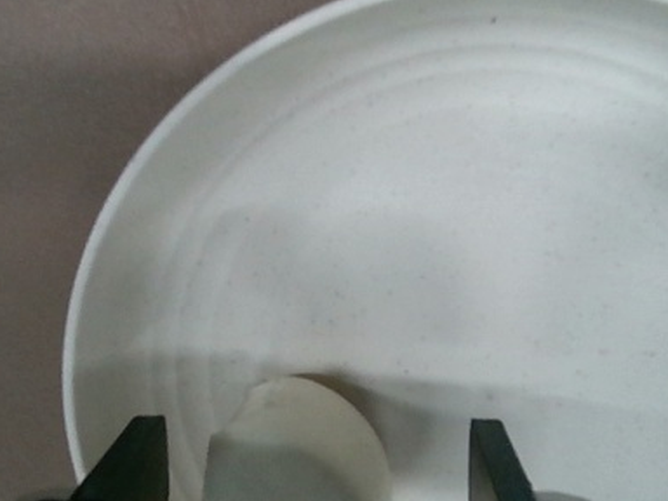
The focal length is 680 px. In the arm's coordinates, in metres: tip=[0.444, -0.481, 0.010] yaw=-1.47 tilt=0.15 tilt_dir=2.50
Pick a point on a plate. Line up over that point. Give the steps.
Plate: pixel (567, 204)
Going straight down, the gripper lands at: (316, 471)
Error right in the image ≈ 0.059 m
Error up in the image ≈ 0.064 m
Image right, in the arm's axes = (cos(yaw), sin(yaw)) = (cos(-1.47), sin(-1.47)) = (0.101, -0.995)
Image up, in the arm's axes = (-sin(yaw), cos(yaw)) = (0.995, 0.101)
Move = error right × image right + error up × image up = 0.059 × (0.101, -0.995) + 0.064 × (0.995, 0.101) = (0.070, -0.052) m
Goal = tip + move = (0.444, -0.481) + (0.070, -0.052) = (0.514, -0.533) m
Length of the move = √(0.070² + (-0.052)²) = 0.087 m
Already lined up (within 0.02 m)? 0.087 ≥ 0.02, so no
